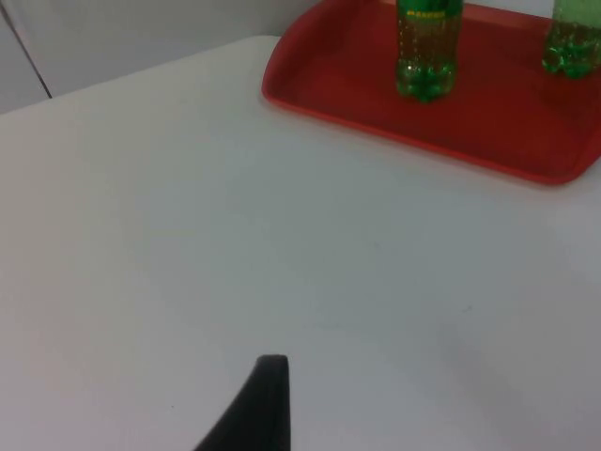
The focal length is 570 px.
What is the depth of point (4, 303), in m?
0.508
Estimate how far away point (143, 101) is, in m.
0.681
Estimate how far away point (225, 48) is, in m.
0.737
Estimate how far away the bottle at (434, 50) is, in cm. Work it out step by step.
Real size ≈ 5.7 cm
Edge pixels: (398, 50), (456, 50)
Size in the image = 456 − 398 = 58 px
Distance = focal length × real size ÷ size in the image = 570 × 5.7 ÷ 58 = 56.0 cm
